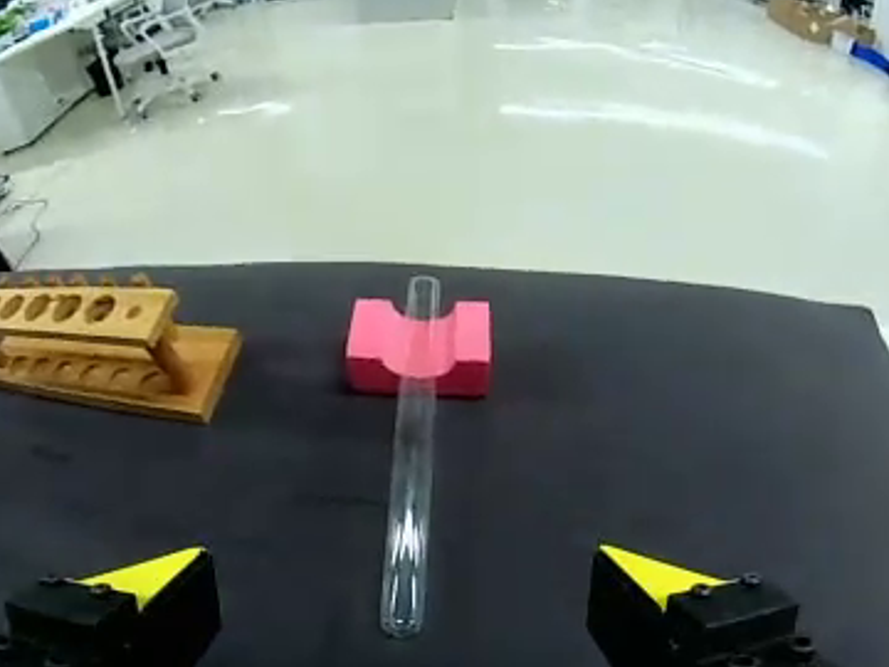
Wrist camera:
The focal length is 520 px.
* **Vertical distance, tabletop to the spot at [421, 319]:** 0.03 meters
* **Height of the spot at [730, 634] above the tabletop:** 0.18 meters
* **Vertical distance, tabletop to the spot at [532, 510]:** 0.00 meters
